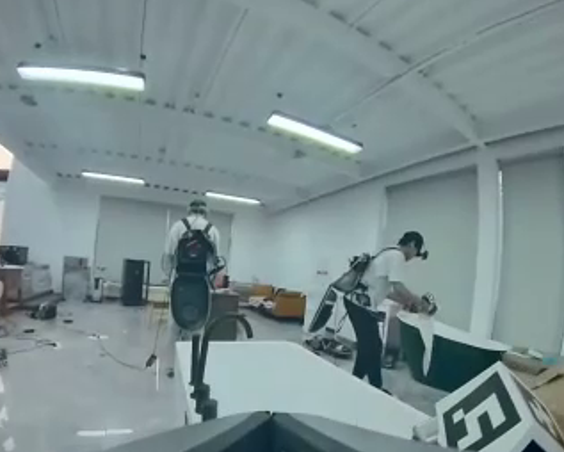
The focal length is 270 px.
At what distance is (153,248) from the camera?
4690mm

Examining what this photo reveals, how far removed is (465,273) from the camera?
118.74 inches

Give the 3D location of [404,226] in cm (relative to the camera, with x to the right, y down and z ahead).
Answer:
(182.5, -2.7, 386.6)

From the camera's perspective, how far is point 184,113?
3.139 metres

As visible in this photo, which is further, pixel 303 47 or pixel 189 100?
pixel 189 100

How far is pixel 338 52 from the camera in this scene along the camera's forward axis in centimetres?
223.8

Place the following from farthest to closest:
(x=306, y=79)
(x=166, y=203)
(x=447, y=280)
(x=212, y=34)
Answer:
(x=166, y=203) → (x=447, y=280) → (x=306, y=79) → (x=212, y=34)

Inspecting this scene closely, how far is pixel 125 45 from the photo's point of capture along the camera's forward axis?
2.029m

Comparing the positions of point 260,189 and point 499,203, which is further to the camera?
point 260,189

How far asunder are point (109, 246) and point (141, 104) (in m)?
2.849

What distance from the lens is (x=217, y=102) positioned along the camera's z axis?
3008 mm

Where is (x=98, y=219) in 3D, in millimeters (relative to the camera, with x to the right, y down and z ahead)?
(-3400, -228, 4457)

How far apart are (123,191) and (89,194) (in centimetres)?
71.2

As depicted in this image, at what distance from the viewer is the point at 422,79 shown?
241.2 cm

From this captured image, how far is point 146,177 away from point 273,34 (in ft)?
11.156

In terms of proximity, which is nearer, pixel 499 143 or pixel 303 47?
pixel 303 47

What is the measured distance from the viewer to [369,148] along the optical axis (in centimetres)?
390.2

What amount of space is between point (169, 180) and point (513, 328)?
18.020ft

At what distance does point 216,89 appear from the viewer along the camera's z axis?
278.8 cm

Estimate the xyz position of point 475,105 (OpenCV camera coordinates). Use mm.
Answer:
(2132, -1411, 2620)

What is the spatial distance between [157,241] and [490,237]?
515.0cm

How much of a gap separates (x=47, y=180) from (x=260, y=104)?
4422mm

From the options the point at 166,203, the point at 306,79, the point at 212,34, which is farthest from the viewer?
the point at 166,203
